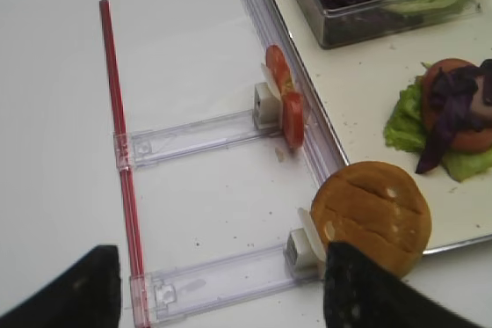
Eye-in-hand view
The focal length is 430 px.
Looking at this photo, what's the depth of the tray @ <465, 238> (cm)? A rough figure will do. Answer: 33 cm
Is the bun @ <371, 215> beyond where the jaws end up after a 40 cm advance along their pointing direction? Answer: no
Which way is the tray @ <465, 238> from the gripper, left or right? Answer: right
From the jaws, how far left or right is the bun @ <371, 215> (cm)? A rough figure will do. Answer: 10 cm right
